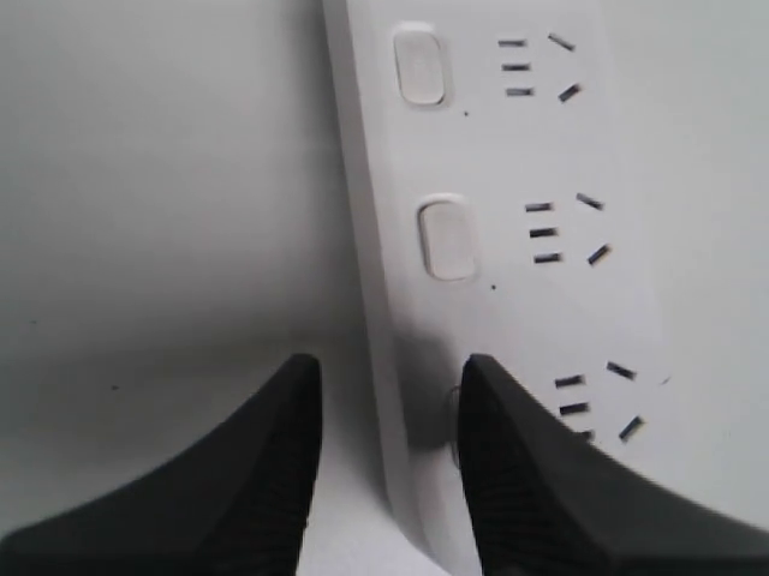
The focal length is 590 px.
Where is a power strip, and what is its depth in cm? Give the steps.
Location: (495, 215)
Edge pixels: (364, 292), (643, 255)
Apparent size = √((643 - 364)² + (292 - 255)²) = 281 px
Actual size ≈ 7.1 cm
Distance = focal length × actual size / apparent size = 590 × 7.1 / 281 = 14.9 cm
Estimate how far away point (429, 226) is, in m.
0.132
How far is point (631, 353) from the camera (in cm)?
14.3
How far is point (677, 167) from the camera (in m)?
0.196
